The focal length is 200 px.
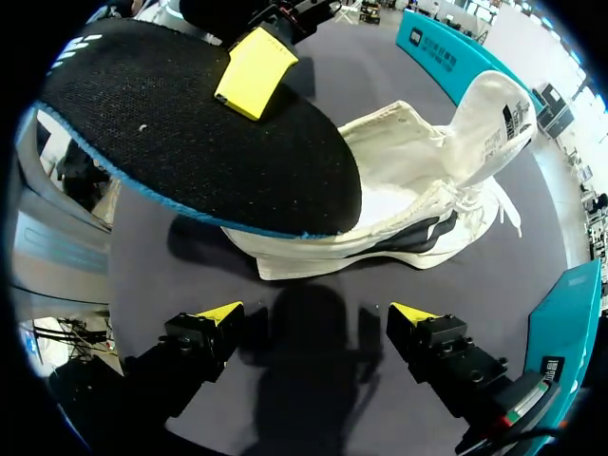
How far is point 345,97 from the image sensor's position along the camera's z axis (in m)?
0.254

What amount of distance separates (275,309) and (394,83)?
413 mm

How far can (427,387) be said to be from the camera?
0.147m

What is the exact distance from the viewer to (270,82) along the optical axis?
6.2cm

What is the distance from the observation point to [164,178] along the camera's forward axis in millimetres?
39

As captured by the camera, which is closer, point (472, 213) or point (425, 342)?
point (425, 342)

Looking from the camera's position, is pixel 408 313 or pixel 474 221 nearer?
pixel 408 313

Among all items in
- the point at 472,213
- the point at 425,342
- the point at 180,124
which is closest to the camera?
the point at 180,124

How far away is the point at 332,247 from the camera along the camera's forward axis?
10.8 cm

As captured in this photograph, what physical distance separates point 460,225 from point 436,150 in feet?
0.232

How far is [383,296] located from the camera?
177mm

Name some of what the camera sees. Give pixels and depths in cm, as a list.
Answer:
- shoe (427, 190): 8.2 cm
- insole (191, 133): 4.5 cm

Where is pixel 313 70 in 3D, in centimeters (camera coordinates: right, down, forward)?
(-0.6, -29.9, 27.8)

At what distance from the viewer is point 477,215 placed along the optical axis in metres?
0.135

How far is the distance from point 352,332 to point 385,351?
4.0 centimetres

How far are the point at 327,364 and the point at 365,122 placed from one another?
197 mm

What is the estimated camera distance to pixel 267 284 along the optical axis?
17.7 cm

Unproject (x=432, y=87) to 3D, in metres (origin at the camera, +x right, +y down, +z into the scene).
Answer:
(0.247, -0.312, 0.289)
